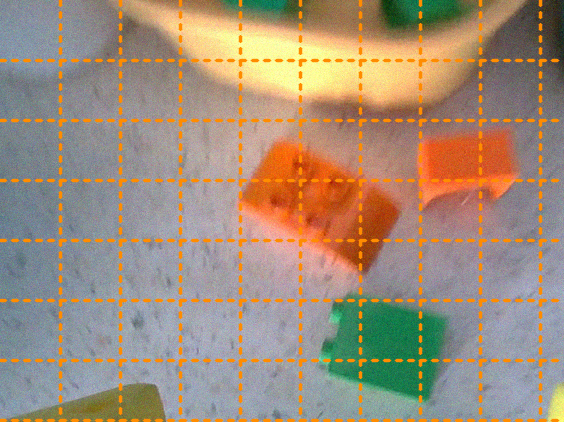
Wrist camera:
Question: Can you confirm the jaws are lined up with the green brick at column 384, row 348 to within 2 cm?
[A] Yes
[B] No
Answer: B

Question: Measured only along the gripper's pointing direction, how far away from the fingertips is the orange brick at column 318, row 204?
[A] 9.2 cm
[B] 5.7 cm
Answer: A

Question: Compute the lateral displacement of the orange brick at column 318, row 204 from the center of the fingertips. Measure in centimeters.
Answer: left by 1.3 cm

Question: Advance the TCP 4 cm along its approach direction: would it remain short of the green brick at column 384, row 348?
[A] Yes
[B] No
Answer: A

